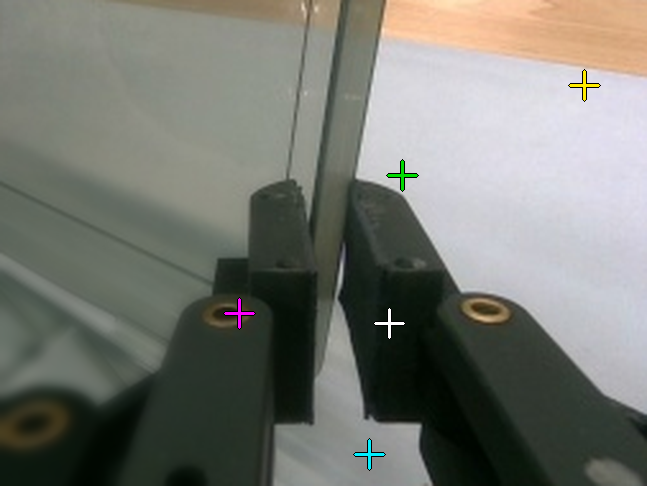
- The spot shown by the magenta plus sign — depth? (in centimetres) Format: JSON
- {"estimate_cm": 7.1}
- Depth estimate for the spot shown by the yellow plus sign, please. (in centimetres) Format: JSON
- {"estimate_cm": 21.8}
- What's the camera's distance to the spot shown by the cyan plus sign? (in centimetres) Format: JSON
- {"estimate_cm": 13.6}
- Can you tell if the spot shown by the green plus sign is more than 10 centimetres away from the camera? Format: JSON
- {"estimate": true}
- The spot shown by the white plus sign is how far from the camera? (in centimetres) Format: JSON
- {"estimate_cm": 7.9}
